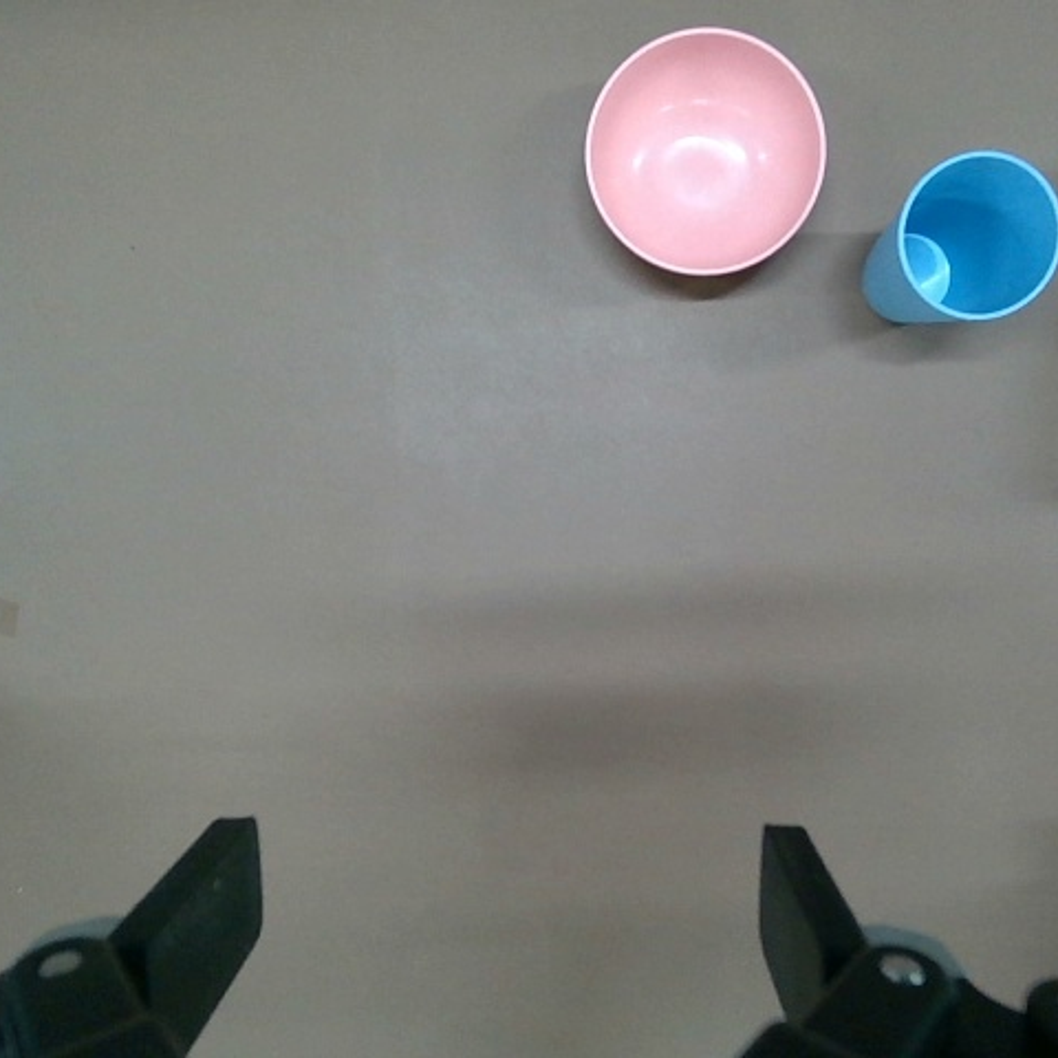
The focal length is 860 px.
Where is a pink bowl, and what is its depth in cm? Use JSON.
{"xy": [706, 153], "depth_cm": 51.7}
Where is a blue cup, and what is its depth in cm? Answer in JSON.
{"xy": [966, 239], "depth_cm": 50.1}
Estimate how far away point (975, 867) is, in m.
0.568
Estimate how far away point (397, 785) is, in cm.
57.3
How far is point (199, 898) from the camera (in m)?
0.126
